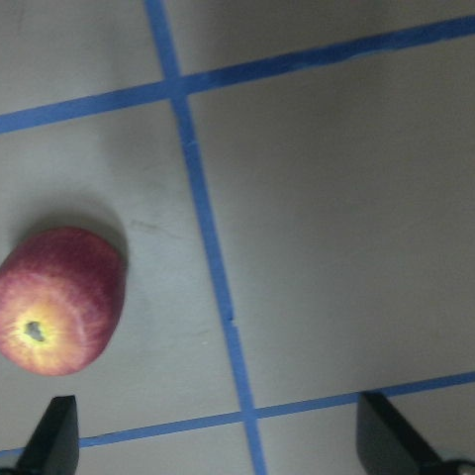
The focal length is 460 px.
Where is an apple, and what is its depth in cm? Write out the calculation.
Location: (53, 297)
Opposite edges: (20, 366), (92, 233)
Apparent size = √((92 − 20)² + (366 − 233)²) = 151 px
True size ≈ 8.3 cm
Distance = focal length × true size ÷ apparent size = 460 × 8.3 ÷ 151 = 25.3 cm
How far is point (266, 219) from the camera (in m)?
0.280
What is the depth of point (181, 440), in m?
0.347
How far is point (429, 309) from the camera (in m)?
0.306
